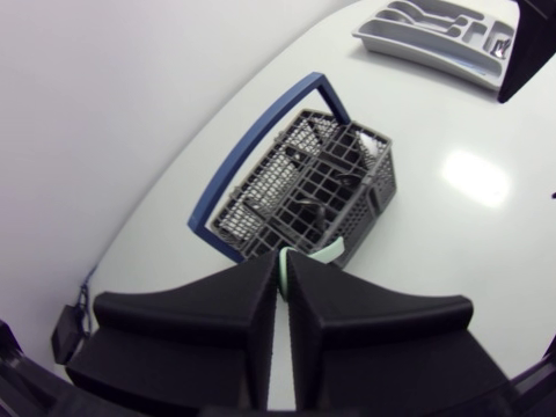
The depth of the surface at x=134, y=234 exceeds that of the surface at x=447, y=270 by 346 mm.
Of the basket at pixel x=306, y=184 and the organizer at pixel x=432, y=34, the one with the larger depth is the organizer.
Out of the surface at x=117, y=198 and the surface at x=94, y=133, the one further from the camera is the surface at x=117, y=198.
